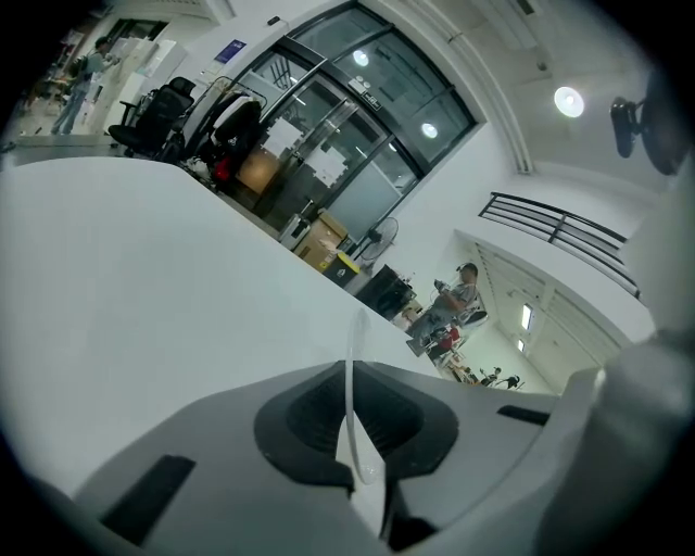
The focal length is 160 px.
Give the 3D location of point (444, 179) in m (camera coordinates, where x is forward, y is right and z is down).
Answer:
(2.454, 1.784, -1.855)

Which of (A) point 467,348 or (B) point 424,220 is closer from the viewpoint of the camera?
(B) point 424,220

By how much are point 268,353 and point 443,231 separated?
11.783ft

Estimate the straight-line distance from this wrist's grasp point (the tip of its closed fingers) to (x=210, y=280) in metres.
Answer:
0.223

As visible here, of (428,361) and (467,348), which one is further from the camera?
(467,348)

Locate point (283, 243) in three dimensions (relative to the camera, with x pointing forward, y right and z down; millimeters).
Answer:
(2075, -834, -498)

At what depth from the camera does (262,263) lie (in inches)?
12.62

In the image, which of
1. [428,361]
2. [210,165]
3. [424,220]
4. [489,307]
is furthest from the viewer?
[489,307]

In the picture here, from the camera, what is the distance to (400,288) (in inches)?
99.74

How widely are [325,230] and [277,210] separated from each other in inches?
38.93

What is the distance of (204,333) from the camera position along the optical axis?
14.0 centimetres

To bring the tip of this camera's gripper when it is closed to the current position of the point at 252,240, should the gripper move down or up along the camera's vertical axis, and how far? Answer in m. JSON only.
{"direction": "up", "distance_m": 0.151}

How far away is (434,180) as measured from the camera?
245.2 cm

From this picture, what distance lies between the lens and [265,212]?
2509 mm

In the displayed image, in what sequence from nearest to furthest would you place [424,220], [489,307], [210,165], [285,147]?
1. [210,165]
2. [285,147]
3. [424,220]
4. [489,307]

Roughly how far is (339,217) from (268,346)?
2.903 meters

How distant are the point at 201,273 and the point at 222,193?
3.001 metres

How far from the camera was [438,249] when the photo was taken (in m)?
3.108

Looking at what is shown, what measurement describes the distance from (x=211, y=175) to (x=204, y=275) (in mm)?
2796

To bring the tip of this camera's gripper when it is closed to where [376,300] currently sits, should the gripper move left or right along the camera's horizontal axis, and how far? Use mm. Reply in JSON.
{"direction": "right", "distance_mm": 459}

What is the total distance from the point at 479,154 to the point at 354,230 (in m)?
3.054

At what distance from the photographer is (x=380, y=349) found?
16.47 inches

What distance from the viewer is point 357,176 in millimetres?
2528

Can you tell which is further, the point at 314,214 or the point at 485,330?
the point at 485,330

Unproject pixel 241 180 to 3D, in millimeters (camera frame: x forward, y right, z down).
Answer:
(2169, -1717, -1646)

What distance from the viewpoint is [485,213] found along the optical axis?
271.6 centimetres

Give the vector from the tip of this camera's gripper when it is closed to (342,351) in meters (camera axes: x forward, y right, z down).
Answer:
(0.190, -0.016, 0.081)
